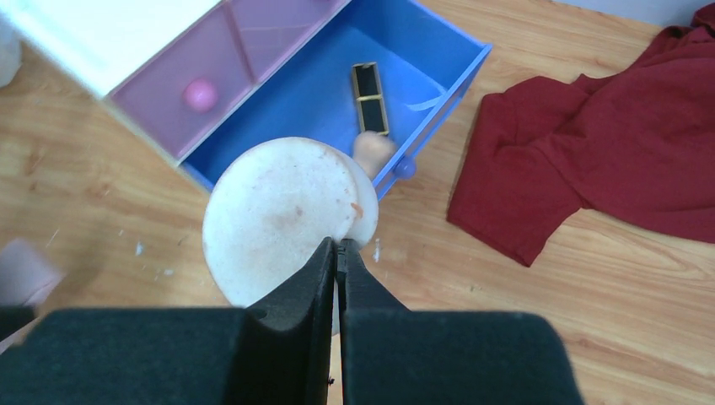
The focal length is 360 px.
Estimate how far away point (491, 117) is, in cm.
42.5
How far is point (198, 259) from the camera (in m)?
0.381
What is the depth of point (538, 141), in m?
0.410
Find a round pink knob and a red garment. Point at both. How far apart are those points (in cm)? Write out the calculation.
Round pink knob: pixel (200, 93), depth ≈ 20.9 cm
Red garment: pixel (599, 143), depth ≈ 40.3 cm
Offset in the image plane ≈ 36.4 cm
Depth offset = 40.3 - 20.9 = 19.4 cm
Distance = √(offset in the image plane² + depth offset²) = √(36.4² + 19.4²) = 41.2 cm
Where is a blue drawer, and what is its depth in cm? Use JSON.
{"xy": [388, 33], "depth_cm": 34.9}
